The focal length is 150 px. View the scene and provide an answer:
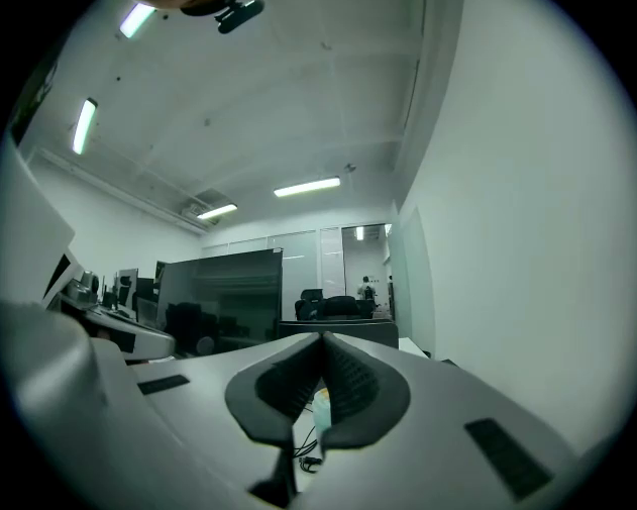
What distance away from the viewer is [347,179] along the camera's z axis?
3.865 m

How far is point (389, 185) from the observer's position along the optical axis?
3567 mm

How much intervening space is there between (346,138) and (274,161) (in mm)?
1608

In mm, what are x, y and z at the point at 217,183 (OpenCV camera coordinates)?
(-2595, -1845, 3353)

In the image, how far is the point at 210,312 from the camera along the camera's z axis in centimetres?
42.3

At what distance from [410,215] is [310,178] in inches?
103.22

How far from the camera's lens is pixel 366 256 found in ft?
11.987

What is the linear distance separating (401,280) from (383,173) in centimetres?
285.9

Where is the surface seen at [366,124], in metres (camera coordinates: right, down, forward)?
(0.938, -2.584, 2.428)

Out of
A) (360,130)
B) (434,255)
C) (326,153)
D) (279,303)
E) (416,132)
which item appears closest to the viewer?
(279,303)

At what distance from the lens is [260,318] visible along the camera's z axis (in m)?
0.382

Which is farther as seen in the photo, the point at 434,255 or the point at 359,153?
the point at 359,153

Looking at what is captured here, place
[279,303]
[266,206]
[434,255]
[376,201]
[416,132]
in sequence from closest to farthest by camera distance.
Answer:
[279,303] < [434,255] < [416,132] < [376,201] < [266,206]

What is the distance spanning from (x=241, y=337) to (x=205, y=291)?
0.219m

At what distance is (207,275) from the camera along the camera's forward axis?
0.474 metres

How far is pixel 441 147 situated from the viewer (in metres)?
1.235

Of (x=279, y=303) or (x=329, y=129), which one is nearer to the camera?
(x=279, y=303)

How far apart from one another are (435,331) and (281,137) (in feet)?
14.105

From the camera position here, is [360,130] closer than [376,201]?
Yes

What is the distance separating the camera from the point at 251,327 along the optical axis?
1.240 ft

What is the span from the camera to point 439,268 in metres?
1.678

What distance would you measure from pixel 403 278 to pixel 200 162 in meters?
5.089

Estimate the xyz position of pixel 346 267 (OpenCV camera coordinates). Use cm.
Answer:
(67.3, 28.9, 359.8)
